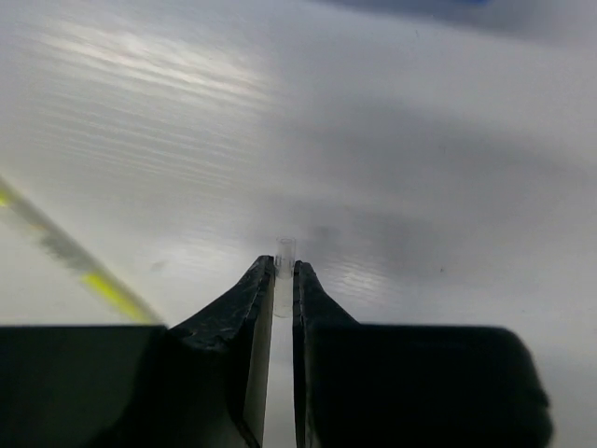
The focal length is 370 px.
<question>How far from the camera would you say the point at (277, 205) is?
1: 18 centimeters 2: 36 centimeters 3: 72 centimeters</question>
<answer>1</answer>
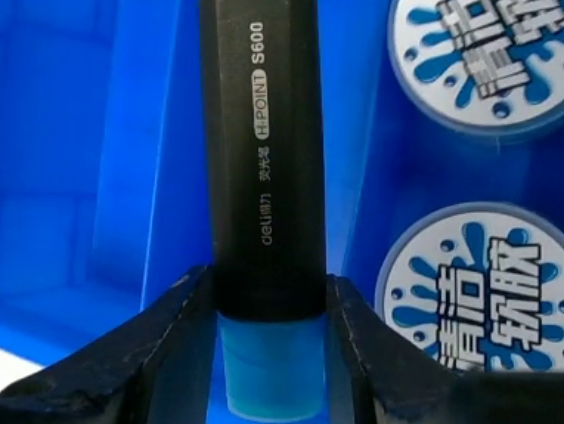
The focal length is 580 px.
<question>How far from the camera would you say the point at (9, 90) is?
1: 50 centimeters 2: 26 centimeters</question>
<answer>2</answer>
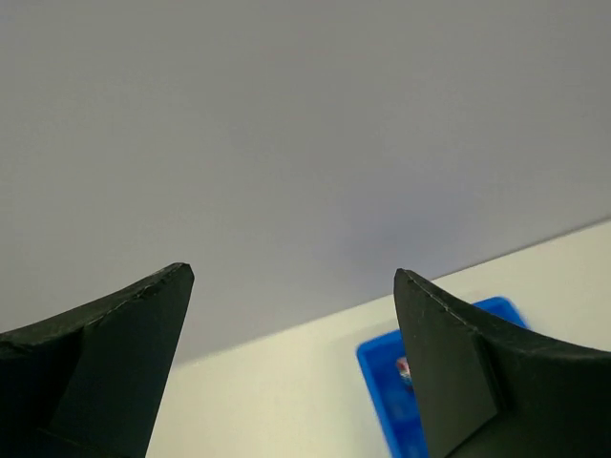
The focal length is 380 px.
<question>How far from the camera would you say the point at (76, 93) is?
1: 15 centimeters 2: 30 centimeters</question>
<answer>2</answer>
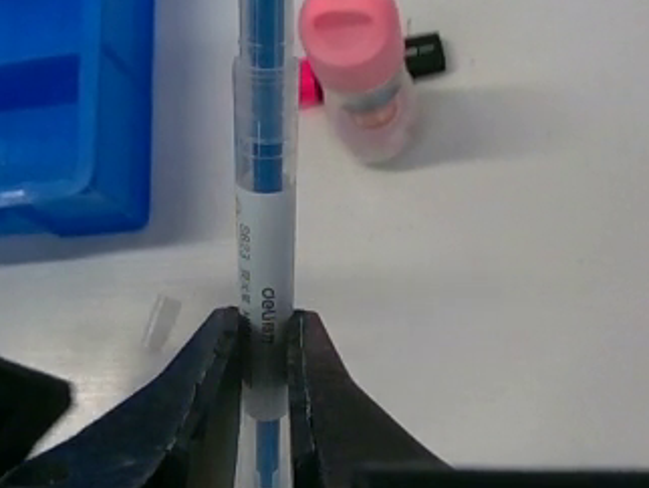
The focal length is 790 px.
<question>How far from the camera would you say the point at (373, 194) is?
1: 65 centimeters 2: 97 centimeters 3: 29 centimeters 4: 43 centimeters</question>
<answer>4</answer>
